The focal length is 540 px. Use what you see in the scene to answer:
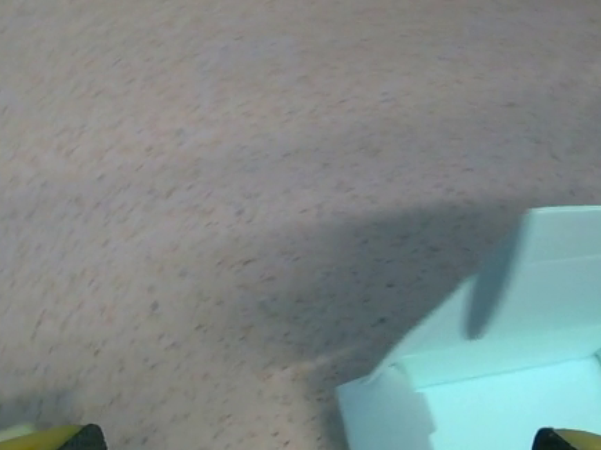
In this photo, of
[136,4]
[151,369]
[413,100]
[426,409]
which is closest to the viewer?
[426,409]

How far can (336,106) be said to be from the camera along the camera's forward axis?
0.433 m

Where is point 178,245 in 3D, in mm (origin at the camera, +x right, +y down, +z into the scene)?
(-77, 13, 342)

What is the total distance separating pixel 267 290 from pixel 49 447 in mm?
253

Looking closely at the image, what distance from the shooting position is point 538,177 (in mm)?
412

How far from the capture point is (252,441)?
0.908ft

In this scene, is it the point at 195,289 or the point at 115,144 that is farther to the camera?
the point at 115,144

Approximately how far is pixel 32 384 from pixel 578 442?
0.918 ft

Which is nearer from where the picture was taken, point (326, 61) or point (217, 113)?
point (217, 113)

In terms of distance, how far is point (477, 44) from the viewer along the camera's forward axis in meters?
0.501

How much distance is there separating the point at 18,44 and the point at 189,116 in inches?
6.09

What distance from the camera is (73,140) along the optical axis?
383 mm

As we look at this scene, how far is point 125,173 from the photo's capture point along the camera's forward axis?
0.371 m

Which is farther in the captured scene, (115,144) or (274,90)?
(274,90)

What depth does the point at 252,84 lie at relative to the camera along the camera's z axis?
0.437m

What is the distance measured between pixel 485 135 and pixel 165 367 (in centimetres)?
30.2

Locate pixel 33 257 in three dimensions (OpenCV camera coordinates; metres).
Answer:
(-0.161, 0.020, 0.326)

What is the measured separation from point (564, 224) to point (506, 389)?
0.186 metres

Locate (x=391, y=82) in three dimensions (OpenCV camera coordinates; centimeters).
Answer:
(7.6, -11.9, 45.7)

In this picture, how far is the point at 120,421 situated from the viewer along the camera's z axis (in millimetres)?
276

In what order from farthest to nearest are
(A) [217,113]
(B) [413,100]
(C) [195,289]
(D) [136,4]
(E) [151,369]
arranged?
(D) [136,4] → (B) [413,100] → (A) [217,113] → (C) [195,289] → (E) [151,369]

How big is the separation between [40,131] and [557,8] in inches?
19.74

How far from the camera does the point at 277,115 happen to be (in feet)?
1.374
